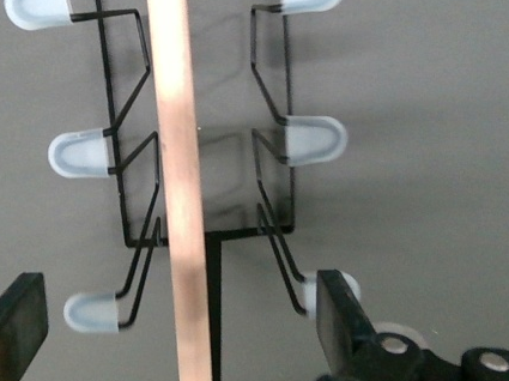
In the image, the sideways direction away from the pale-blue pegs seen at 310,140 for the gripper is left.
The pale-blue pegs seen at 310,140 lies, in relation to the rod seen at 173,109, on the right side of it in the image.
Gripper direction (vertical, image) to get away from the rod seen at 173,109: down.
